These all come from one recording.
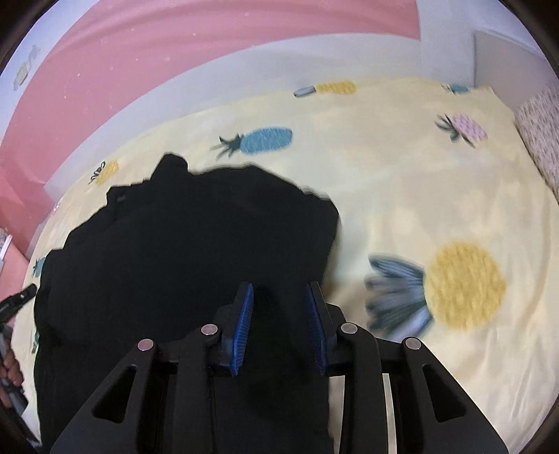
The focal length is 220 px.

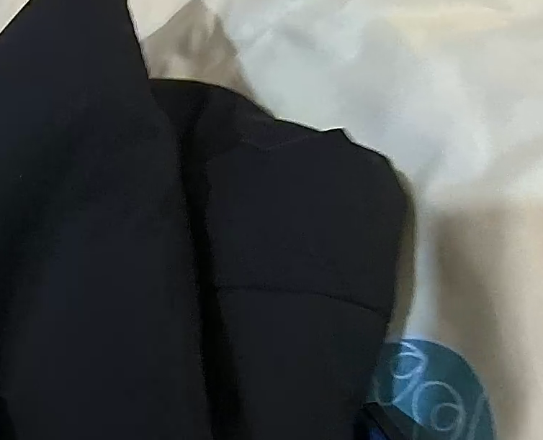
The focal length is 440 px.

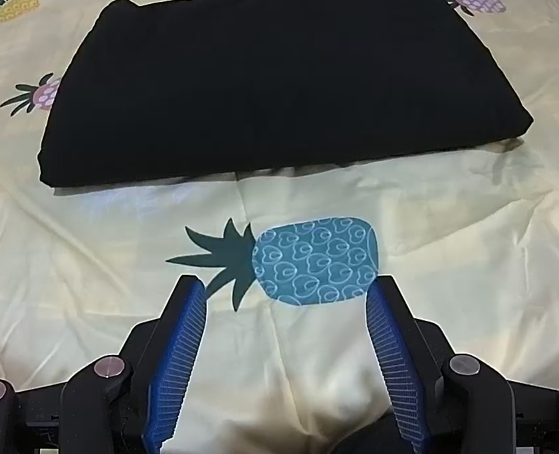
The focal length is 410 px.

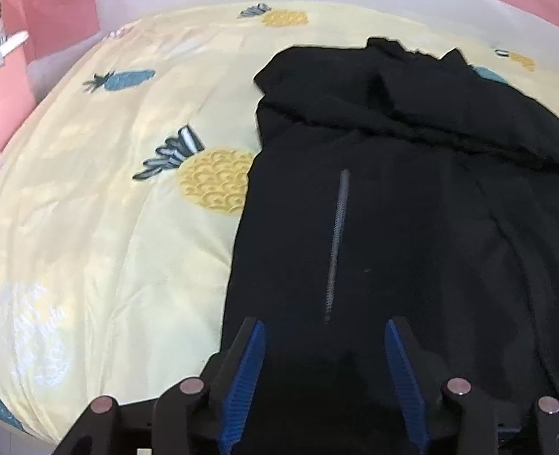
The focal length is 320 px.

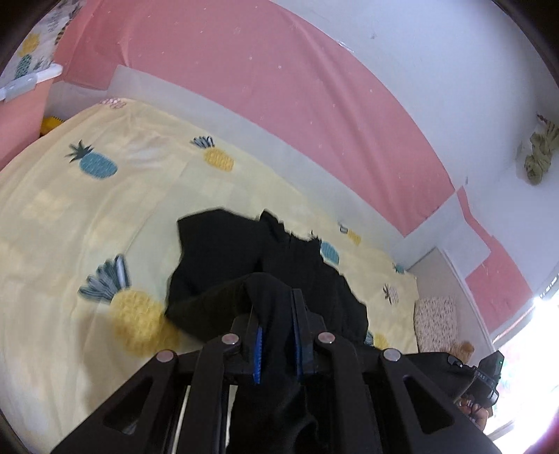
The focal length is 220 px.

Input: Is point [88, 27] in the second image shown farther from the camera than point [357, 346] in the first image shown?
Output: yes
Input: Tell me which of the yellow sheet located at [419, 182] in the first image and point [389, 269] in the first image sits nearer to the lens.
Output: point [389, 269] in the first image
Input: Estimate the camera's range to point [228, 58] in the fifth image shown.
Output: 0.519 metres
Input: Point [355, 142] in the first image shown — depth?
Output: 0.322 metres
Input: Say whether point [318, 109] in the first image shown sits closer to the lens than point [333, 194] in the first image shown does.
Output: no
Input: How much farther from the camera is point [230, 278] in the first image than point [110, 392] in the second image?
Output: 0.089 metres
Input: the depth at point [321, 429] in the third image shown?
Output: 0.250 metres
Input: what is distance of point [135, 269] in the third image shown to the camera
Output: 0.324 metres
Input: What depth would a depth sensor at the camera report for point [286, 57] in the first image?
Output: 0.434 metres
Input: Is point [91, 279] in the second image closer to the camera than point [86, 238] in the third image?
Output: yes
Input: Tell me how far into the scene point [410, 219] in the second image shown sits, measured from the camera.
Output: 0.114 metres
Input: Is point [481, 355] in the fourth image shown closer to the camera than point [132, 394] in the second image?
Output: no
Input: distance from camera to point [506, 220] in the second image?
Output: 0.100 metres
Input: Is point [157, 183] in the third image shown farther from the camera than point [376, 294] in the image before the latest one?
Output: yes
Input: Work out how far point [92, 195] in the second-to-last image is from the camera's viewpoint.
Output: 0.314 metres
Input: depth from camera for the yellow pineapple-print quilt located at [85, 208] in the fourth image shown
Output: 0.300 metres
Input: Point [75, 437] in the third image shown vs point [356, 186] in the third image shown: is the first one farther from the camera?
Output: no
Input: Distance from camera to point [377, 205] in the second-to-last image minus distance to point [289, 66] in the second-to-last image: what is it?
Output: -0.137 metres
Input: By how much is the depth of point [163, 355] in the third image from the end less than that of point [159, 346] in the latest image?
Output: 0.164 metres
